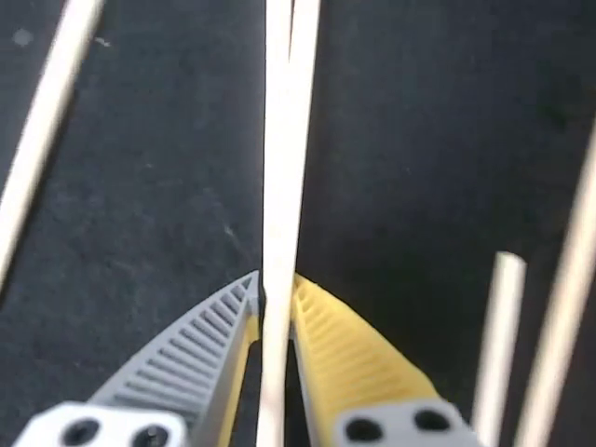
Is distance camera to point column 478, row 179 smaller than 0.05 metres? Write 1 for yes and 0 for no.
0
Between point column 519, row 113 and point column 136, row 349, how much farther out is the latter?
The camera's distance to point column 136, row 349 is greater than its distance to point column 519, row 113 by 0.020 metres.
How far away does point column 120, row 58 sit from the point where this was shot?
The z-distance from the camera to point column 120, row 58 is 0.109 metres.
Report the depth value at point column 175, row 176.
Point column 175, row 176 sits 0.117 metres from the camera.
